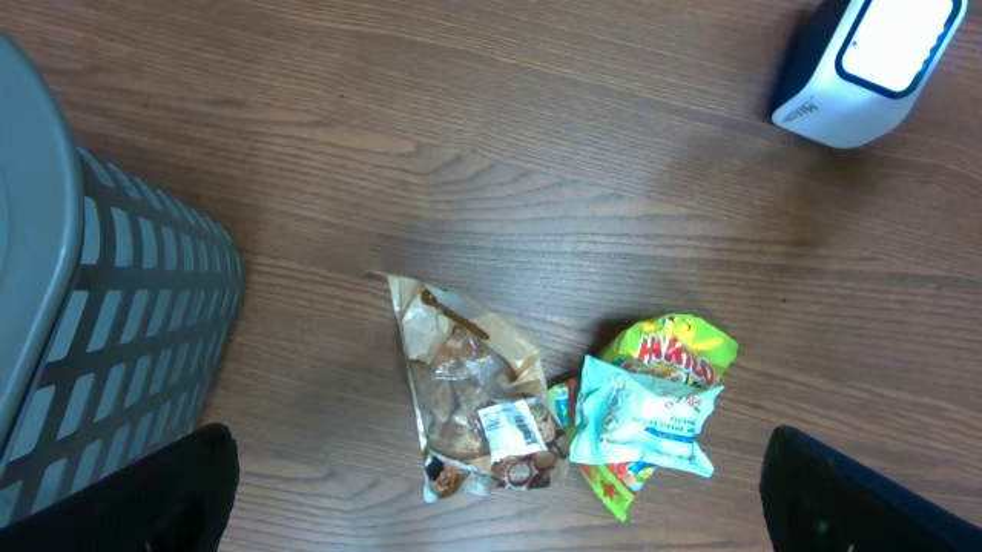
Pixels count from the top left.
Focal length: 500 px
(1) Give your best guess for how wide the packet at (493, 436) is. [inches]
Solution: Around 4.1 inches.
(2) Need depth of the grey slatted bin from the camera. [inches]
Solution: Around 8.2 inches.
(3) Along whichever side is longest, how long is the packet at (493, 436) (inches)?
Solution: Around 6.2 inches.
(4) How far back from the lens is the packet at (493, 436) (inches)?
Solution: Around 15.4 inches.
